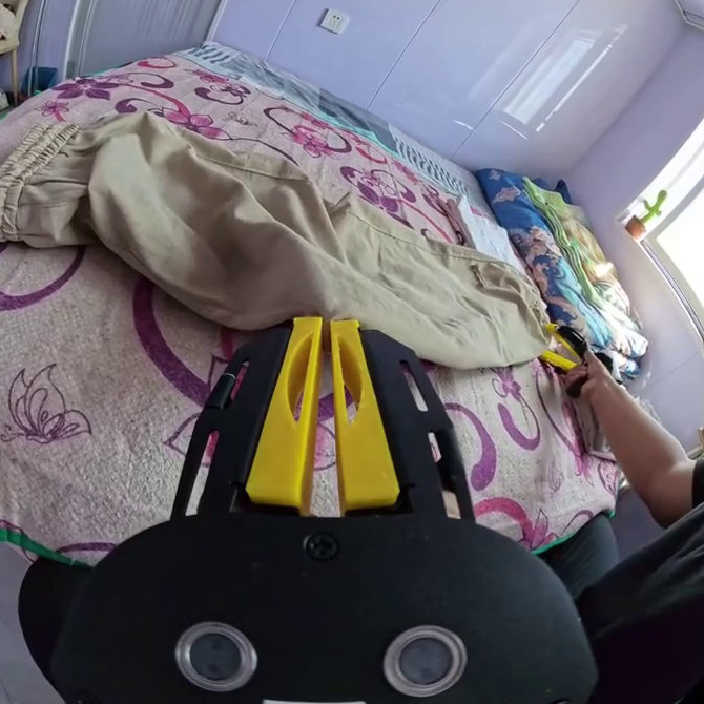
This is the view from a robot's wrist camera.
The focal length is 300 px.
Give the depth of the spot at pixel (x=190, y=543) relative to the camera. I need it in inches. 2in
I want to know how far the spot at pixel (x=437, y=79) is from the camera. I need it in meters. 1.18m
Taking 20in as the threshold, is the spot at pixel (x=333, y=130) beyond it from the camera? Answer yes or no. Yes
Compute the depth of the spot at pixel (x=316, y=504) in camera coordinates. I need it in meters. 0.26m
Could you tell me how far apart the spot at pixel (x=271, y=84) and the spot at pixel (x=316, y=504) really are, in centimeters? 143cm
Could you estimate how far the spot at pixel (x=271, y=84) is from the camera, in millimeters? 877mm
